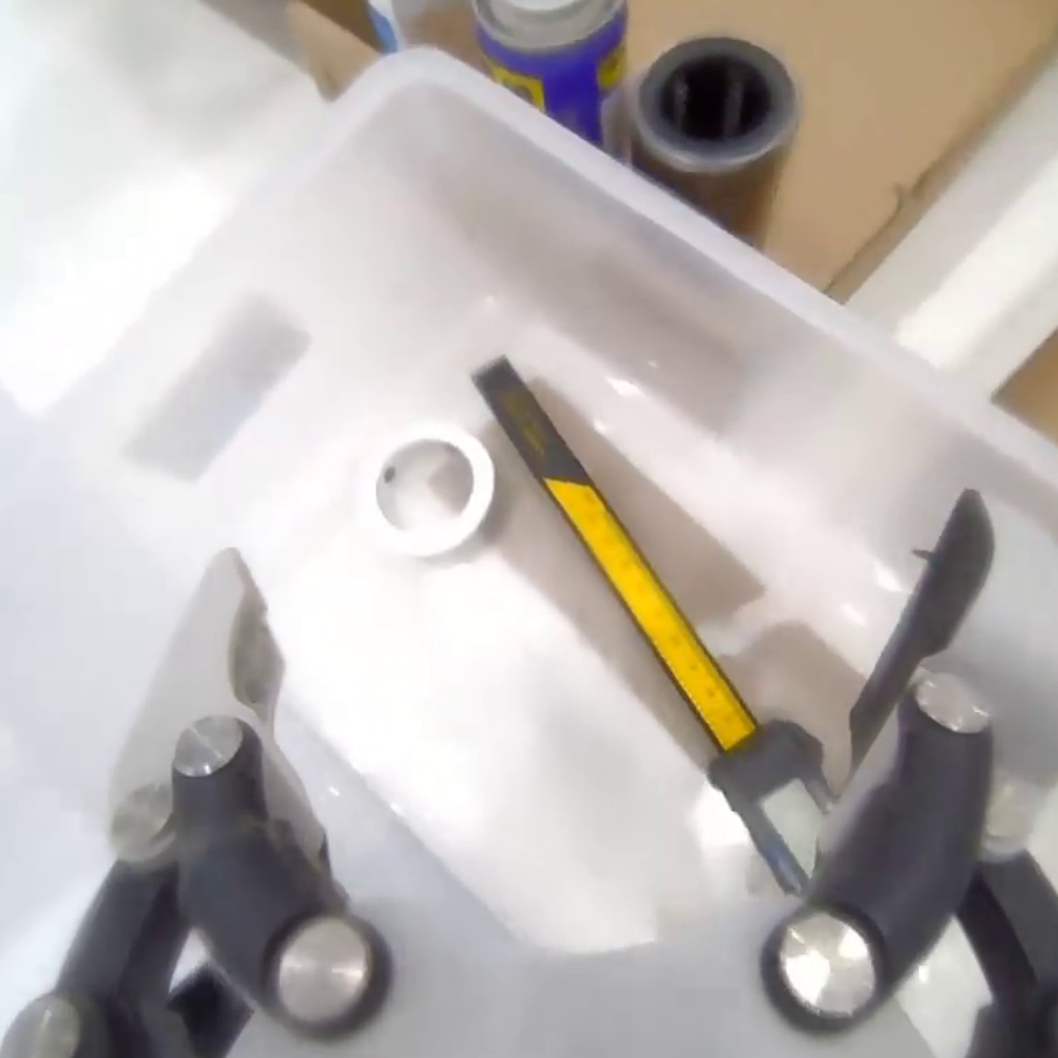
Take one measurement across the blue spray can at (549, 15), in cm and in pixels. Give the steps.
True span ≈ 4.3 cm
Edges: (474, 14), (627, 18)
Span in the image = sqrt((627 - 474)^2 + (18 - 14)^2) = 153 px
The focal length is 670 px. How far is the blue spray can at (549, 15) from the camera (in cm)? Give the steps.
Distance = focal length * true span / span in the image = 670 * 4.3 / 153 = 18.8 cm
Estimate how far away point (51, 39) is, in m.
0.324
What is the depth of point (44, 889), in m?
0.242
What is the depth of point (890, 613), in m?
0.228
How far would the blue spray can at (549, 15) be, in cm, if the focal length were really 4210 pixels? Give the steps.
Distance = focal length * true span / span in the image = 4210 * 4.3 / 153 = 118.3 cm
